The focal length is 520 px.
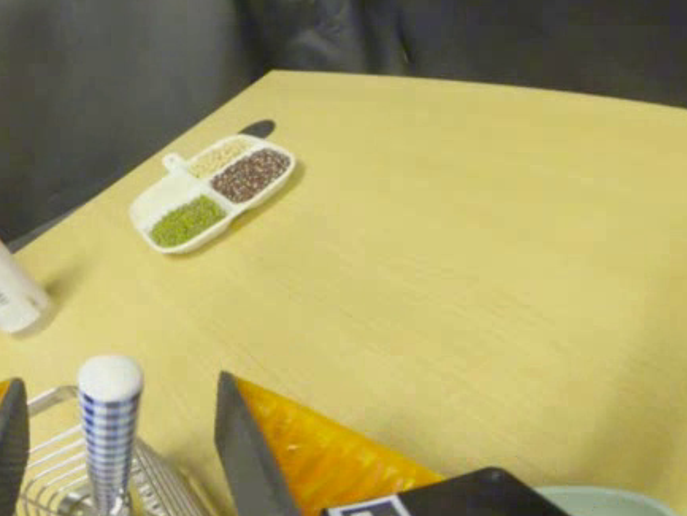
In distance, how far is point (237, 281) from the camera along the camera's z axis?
38.5cm

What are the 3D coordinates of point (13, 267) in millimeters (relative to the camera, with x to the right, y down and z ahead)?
(-279, 16, 381)

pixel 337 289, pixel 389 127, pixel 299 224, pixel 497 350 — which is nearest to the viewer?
pixel 497 350

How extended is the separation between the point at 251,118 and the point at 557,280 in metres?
0.47

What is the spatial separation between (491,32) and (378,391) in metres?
0.81

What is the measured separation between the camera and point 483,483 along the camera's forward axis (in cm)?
9.6

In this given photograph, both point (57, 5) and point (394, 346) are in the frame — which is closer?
point (394, 346)

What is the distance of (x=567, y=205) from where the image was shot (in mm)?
338

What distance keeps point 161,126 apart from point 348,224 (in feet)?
1.57

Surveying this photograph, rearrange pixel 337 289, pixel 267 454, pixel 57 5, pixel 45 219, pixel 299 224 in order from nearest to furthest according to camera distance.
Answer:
pixel 267 454
pixel 337 289
pixel 299 224
pixel 57 5
pixel 45 219

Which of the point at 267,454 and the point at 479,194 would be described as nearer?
the point at 267,454

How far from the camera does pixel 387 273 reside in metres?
0.35

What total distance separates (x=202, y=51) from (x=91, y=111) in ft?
0.67

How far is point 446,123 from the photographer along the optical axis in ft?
1.51

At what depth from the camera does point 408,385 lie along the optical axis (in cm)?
27.8

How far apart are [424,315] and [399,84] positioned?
0.35 m

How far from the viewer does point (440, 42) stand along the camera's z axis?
0.92 meters

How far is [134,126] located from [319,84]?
0.30 metres

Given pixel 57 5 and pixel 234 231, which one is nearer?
pixel 234 231

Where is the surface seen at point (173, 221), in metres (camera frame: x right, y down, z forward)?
(-0.156, -0.038, 0.458)

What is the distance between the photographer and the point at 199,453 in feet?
0.90

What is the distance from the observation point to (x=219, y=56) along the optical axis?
2.375ft

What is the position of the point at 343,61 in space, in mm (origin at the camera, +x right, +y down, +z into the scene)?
(20, -377, 841)
